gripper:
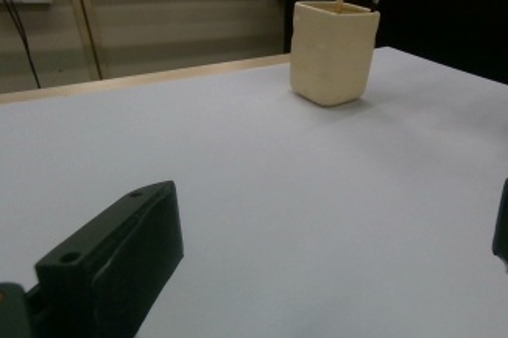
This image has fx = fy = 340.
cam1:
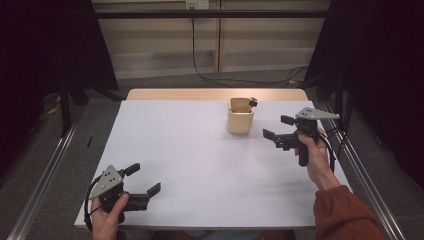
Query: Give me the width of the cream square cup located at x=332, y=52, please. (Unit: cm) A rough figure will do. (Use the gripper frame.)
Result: 10 centimeters
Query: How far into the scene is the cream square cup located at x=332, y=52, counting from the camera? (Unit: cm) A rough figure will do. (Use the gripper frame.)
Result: 38 centimeters
